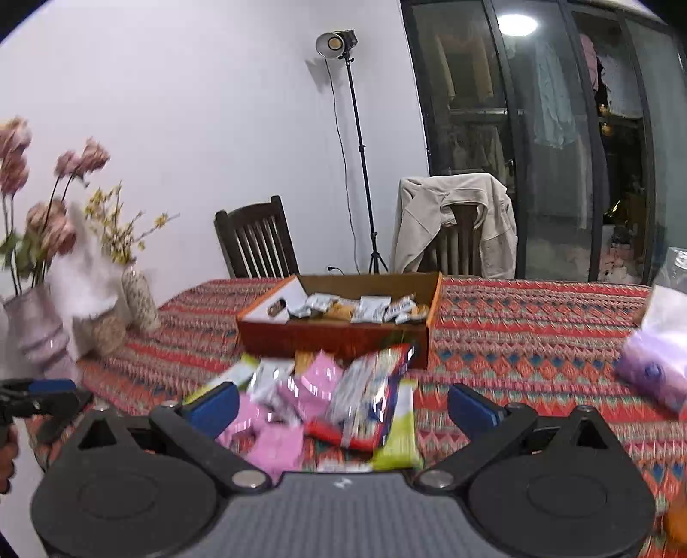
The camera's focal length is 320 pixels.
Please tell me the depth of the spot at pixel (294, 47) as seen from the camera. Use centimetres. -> 136.2 centimetres
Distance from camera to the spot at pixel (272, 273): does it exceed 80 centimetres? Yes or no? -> Yes
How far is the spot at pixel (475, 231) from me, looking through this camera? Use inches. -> 49.3 inches
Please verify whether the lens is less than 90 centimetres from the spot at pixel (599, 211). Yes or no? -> No
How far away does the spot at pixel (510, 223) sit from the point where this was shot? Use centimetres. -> 116.7 centimetres
